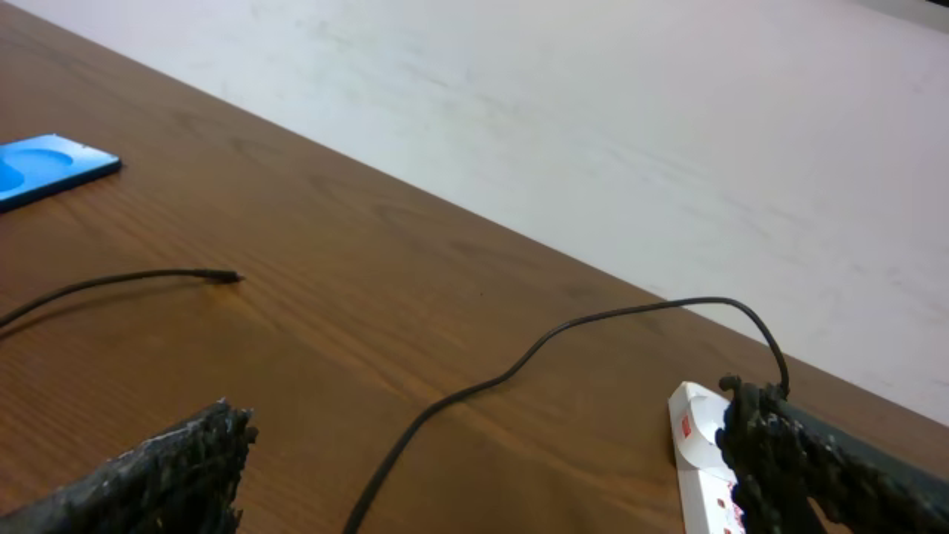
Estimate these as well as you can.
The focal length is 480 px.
**What left/right and up/down correction puts the socket @ (700, 451) dead ahead of the jaws?**
15.6 centimeters right, 17.9 centimeters down.

**The socket @ (700, 451) — how far ahead of the fingertips along the approach axis?**
17.2 centimeters.

